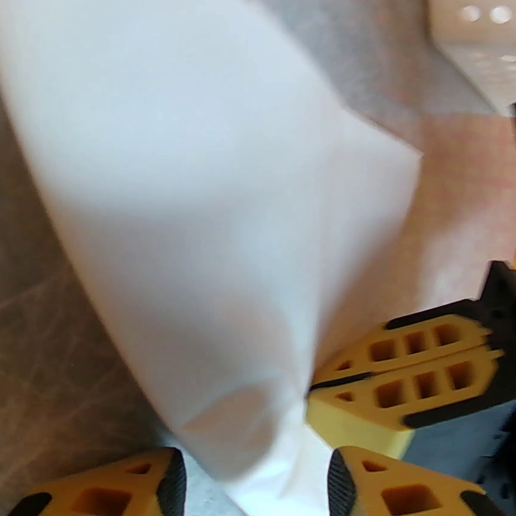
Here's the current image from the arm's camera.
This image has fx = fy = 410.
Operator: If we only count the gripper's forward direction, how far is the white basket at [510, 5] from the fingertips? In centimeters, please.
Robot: About 8.1 cm, forward only.
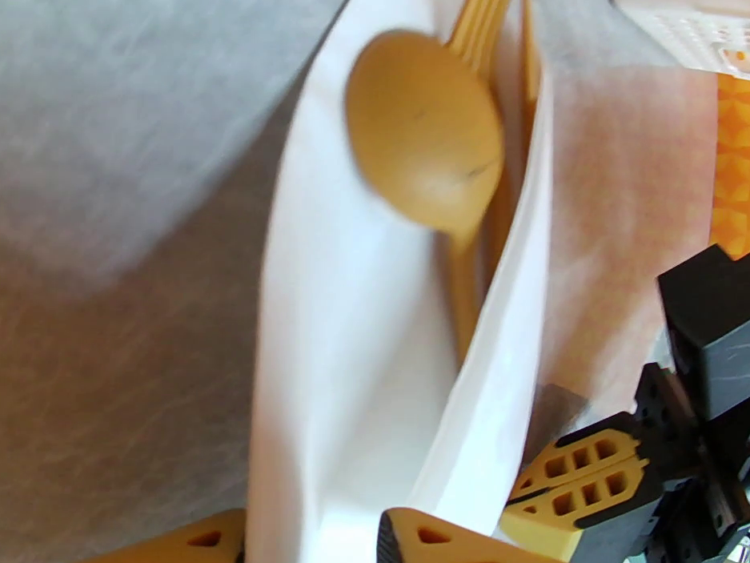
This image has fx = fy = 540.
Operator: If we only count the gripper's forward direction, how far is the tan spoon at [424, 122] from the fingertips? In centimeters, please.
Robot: About 4.3 cm, forward only.
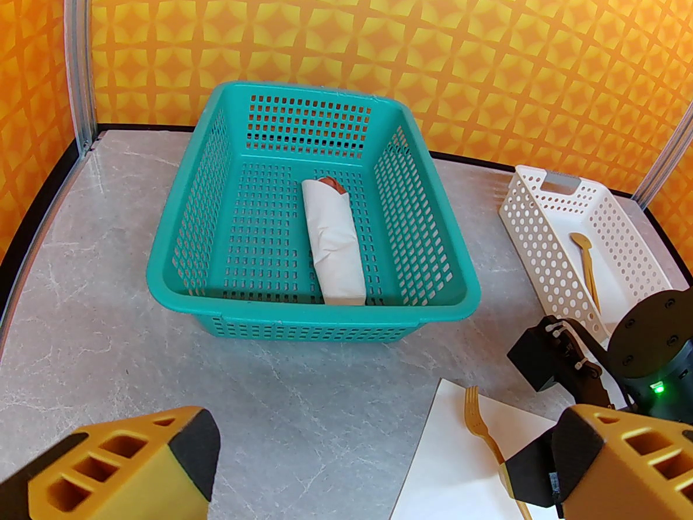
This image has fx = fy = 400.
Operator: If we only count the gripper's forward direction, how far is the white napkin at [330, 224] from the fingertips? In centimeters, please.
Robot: About 32.5 cm, forward only.
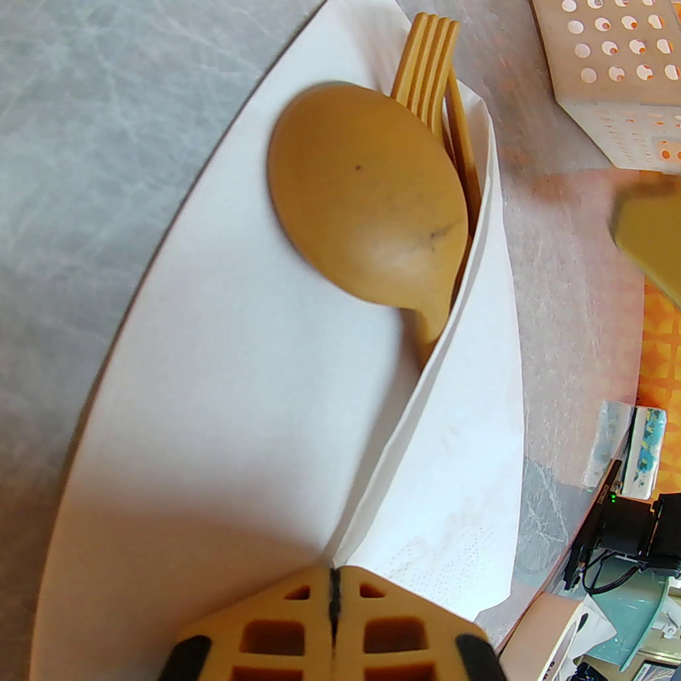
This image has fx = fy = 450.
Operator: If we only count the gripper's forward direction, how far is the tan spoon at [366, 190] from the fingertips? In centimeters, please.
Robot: About 1.2 cm, forward only.
